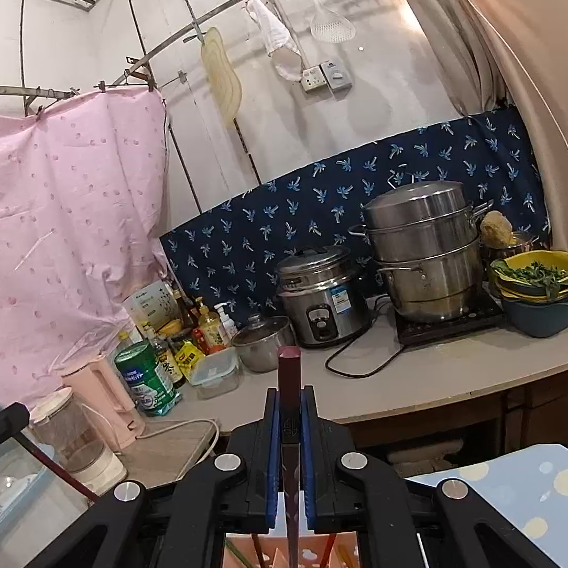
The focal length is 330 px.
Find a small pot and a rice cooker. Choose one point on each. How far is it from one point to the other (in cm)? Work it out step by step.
Small pot: at (258, 343), depth ~ 91.8 cm
Rice cooker: at (319, 294), depth ~ 88.5 cm
Difference in the image plane ~ 21.9 cm
Depth difference = 91.8 - 88.5 = 3.3 cm
Distance = sqrt(difference in the image plane**2 + depth difference**2) = sqrt(21.9**2 + 3.3**2) = 22.1 cm
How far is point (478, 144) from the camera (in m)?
0.821
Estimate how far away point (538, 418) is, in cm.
65.2
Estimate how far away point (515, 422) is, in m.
0.691
